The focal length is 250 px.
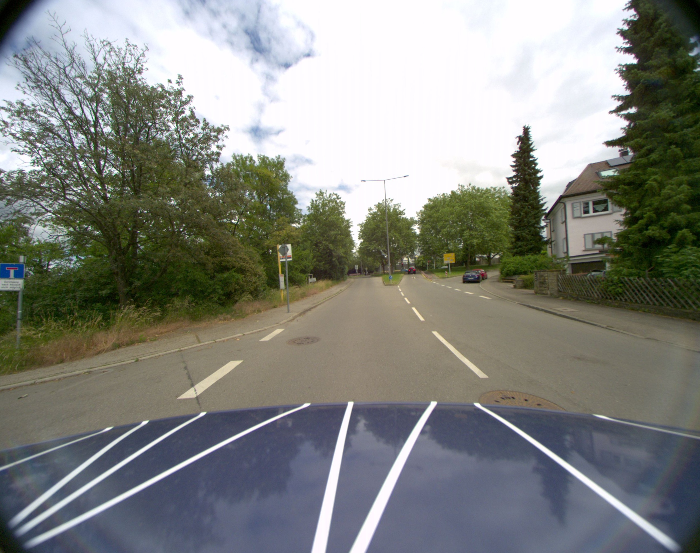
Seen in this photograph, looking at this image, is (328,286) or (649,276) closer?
(649,276)

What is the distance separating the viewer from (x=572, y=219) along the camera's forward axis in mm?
21252

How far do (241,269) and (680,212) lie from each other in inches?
626

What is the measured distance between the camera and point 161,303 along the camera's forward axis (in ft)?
30.1

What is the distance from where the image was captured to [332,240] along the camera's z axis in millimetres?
30446

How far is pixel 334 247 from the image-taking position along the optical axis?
30517mm

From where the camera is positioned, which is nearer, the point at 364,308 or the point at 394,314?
the point at 394,314

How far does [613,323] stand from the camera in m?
6.92

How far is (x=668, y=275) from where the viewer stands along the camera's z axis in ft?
24.4

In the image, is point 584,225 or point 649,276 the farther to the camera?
point 584,225

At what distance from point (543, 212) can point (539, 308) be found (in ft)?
70.9

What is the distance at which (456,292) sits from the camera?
722 inches

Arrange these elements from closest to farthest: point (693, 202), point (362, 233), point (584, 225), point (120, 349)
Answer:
point (120, 349) → point (693, 202) → point (584, 225) → point (362, 233)

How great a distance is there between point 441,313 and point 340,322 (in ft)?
12.9

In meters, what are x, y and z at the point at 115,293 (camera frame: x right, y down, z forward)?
(-8.08, 0.47, 8.43)

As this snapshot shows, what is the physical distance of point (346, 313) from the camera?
10.9 metres

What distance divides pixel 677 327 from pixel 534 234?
23.9 meters

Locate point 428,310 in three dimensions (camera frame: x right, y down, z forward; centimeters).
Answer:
(323, 133, 1030)

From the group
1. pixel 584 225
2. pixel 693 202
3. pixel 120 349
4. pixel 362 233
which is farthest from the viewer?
pixel 362 233

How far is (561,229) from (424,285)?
45.9ft

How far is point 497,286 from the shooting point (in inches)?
800

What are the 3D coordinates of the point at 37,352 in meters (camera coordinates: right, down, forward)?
(-7.98, 1.86, 6.25)

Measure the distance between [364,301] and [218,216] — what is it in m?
9.39
